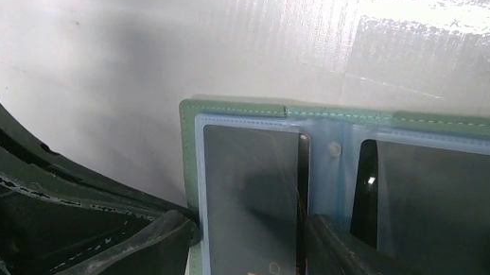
How big is the sideways gap from the hand to the thin dark credit card at [257, 167], and which way?
Right by 5mm.
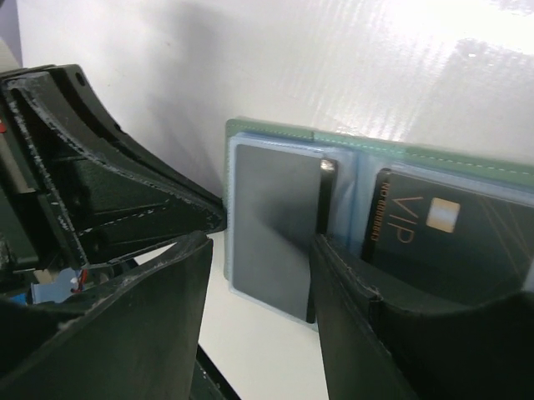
How big is the sideways gap from the hand to the black credit card, and which way?
Right by 65mm.
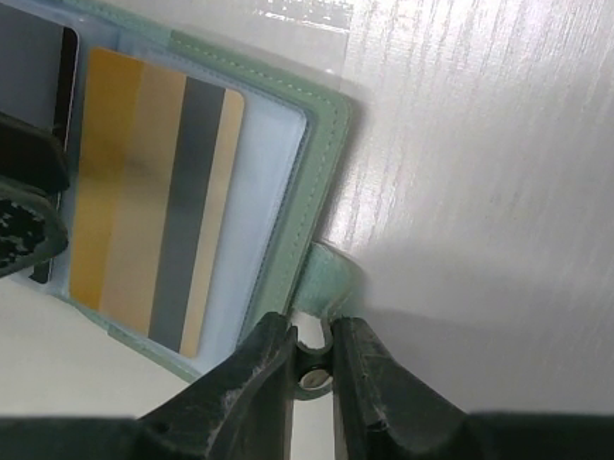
How big is the sideways gap from the hand to the gold striped card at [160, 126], and which way?
Left by 46mm.
